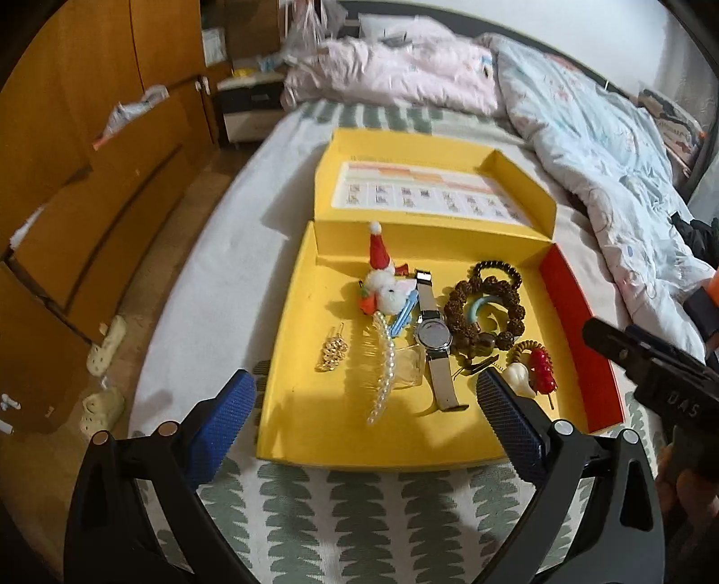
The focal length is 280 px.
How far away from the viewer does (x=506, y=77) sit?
65.5 centimetres

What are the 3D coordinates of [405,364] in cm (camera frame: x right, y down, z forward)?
(4.2, 6.6, 25.1)

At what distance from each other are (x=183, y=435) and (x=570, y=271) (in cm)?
38.9

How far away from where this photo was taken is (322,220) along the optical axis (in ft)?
1.030

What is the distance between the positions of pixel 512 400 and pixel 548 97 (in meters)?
1.131

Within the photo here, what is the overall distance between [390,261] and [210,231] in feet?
0.936

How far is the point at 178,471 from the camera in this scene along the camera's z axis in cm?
4.8

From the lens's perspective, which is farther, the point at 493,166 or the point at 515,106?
the point at 515,106

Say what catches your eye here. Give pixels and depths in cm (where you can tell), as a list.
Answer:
- silver watch (434, 336): 26.7 cm
- pearl hair clip (382, 372)
- Santa plush clip (382, 278): 28.4 cm
- gold earring (333, 351): 26.7 cm
- white shell charm (517, 377): 21.4 cm
- open yellow box (305, 430): 22.1 cm

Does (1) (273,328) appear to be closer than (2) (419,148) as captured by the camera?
Yes

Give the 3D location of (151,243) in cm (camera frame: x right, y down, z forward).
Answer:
(-88.8, -21.1, 92.3)

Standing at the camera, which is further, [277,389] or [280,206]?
[280,206]

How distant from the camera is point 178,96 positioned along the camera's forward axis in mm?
665

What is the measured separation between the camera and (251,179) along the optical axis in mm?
457

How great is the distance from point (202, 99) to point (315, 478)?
1651 millimetres

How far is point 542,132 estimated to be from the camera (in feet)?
1.798

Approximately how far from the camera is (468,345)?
0.253 m

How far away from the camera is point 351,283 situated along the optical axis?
324 millimetres
